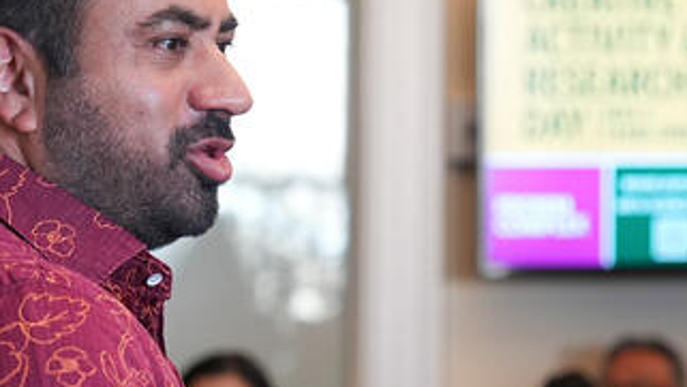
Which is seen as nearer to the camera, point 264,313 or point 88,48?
point 88,48

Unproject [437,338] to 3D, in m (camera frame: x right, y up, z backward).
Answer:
(0.22, -0.34, -4.22)

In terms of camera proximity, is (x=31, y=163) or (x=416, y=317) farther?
(x=416, y=317)

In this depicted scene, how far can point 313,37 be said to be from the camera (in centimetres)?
427

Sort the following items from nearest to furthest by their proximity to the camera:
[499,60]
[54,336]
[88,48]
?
[54,336] < [88,48] < [499,60]

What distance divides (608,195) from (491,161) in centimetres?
29

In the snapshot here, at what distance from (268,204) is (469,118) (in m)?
0.52

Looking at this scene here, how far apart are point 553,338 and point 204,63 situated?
3129 millimetres

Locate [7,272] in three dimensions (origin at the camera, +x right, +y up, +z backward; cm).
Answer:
(-20, -5, -107)

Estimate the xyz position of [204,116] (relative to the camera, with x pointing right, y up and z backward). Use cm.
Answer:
(-9, 5, -123)

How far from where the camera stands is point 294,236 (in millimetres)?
4272

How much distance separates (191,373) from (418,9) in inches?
42.6

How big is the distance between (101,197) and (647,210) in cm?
301

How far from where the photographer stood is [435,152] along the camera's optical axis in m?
4.21

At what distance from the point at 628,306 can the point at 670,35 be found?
665mm

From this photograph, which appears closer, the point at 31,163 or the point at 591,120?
the point at 31,163

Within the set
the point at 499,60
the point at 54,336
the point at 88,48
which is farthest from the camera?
the point at 499,60

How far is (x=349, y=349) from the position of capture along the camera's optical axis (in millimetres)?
4302

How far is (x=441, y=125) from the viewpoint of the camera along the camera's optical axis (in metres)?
4.22

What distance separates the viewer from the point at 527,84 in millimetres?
4120

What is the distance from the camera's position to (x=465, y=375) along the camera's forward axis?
4234 mm

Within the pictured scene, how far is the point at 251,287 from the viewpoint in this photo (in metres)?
4.29

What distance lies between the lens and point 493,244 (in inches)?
160
